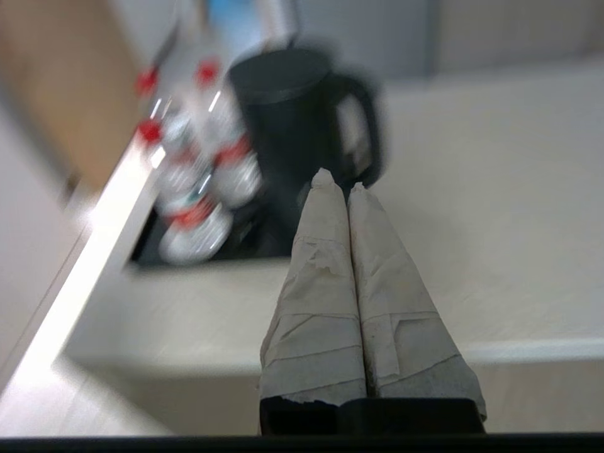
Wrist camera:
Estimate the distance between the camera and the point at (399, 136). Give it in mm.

678 mm

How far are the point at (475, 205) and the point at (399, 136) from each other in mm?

193 mm

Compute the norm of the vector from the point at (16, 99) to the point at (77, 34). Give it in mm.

537 mm

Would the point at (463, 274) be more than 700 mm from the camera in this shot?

no

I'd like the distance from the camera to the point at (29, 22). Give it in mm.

1723 mm

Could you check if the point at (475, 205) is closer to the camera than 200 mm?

no

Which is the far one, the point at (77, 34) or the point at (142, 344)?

the point at (77, 34)

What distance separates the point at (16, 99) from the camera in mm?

1672 mm

